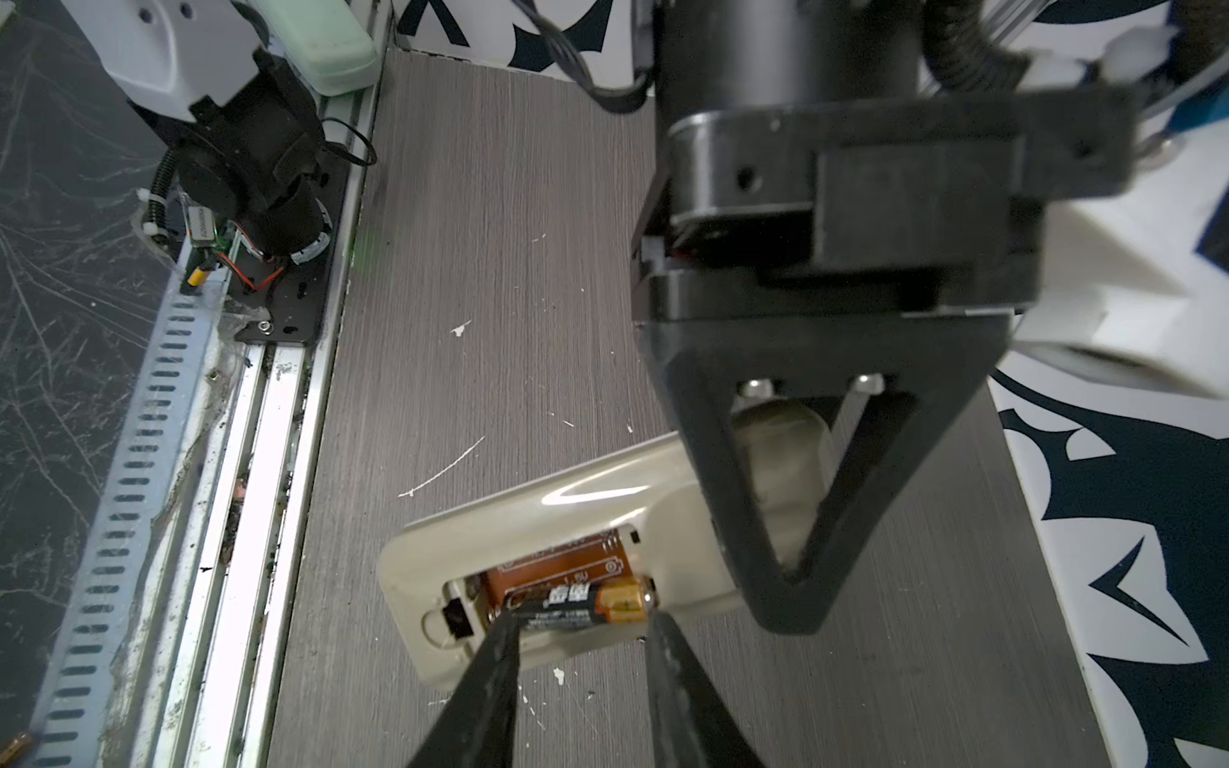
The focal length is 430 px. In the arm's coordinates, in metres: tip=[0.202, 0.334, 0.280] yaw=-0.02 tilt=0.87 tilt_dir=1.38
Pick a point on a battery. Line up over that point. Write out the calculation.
Battery: pixel (557, 614)
Where the gripper would land: (556, 618)
Offset right in the image ≈ 0.000 m
Offset up in the image ≈ 0.001 m
Image right, in the arm's axes = (cos(yaw), sin(yaw)) = (cos(-0.02), sin(-0.02)) = (1.000, -0.020)
Image up, in the arm's axes = (-sin(yaw), cos(yaw)) = (0.020, 1.000)
Move = offset right × image right + offset up × image up = 0.000 × (1.000, -0.020) + 0.001 × (0.020, 1.000) = (0.000, 0.001) m
Goal = tip + move = (0.202, 0.334) + (0.000, 0.001) = (0.202, 0.335) m
Length of the move = √(0.000² + 0.001²) = 0.001 m
Lined up before the move (within 0.02 m)? 0.001 < 0.02, so yes
